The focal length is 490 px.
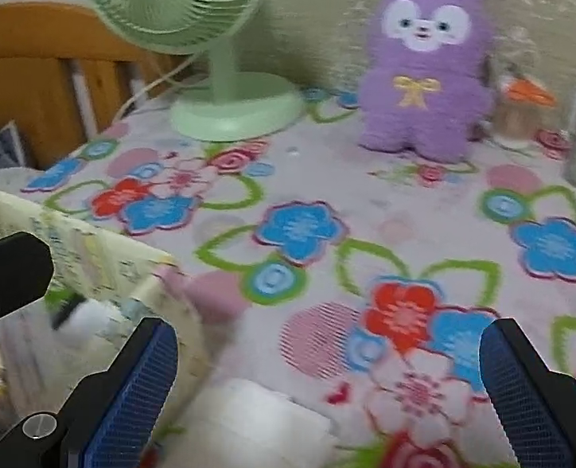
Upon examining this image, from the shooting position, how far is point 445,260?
1.223ft

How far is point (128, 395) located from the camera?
0.089 meters

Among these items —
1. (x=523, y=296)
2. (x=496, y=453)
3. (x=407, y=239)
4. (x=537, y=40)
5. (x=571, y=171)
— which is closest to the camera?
(x=496, y=453)

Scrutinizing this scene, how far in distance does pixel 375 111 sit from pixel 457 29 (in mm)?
124

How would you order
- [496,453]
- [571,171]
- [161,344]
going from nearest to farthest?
[161,344]
[496,453]
[571,171]

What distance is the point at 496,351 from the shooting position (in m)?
0.104

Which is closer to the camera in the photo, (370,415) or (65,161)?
(370,415)

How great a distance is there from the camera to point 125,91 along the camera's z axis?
79.9cm

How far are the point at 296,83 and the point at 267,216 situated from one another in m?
0.310

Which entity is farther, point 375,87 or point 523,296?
point 375,87

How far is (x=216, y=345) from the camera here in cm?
32.4

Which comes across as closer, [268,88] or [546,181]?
[546,181]

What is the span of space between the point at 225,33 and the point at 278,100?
0.435 ft

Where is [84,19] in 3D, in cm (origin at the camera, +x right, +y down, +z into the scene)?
(-35.2, -35.4, 72.3)

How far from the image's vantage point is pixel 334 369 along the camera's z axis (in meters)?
0.303

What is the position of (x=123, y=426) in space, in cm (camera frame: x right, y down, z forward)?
(-3.2, 3.7, 8.6)

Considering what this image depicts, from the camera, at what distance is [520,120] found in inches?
18.78

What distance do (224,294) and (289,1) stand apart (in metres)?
0.426

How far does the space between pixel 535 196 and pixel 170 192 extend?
0.357m

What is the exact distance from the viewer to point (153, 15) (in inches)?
17.15

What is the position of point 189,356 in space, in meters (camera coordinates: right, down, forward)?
(-0.057, 0.071, 0.274)

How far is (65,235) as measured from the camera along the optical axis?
0.285 m

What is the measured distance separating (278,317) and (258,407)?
9.1 cm
